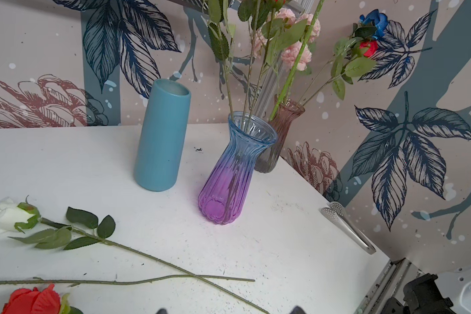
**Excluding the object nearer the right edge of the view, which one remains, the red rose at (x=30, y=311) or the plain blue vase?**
the red rose

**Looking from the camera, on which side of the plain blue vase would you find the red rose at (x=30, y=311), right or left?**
left

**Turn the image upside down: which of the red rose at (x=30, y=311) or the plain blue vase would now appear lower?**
the plain blue vase

